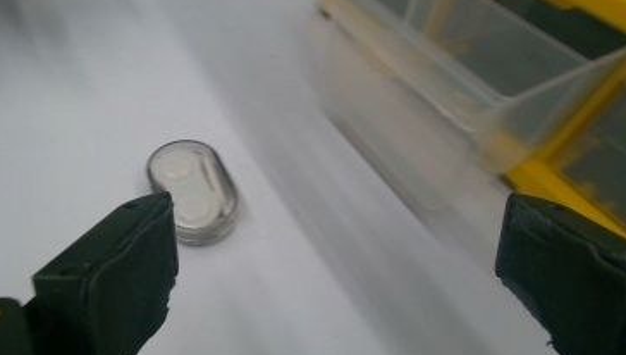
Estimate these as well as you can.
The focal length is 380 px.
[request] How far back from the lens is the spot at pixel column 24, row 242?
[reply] ~18.6 cm
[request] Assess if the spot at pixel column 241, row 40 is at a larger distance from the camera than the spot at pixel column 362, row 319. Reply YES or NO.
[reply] YES
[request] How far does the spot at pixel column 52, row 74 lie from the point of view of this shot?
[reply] ~26.6 cm
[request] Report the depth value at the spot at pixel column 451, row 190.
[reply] ~19.5 cm
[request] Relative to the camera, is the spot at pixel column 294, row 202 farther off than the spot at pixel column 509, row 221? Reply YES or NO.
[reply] YES
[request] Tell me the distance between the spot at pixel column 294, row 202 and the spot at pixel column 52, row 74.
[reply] ~20.4 cm
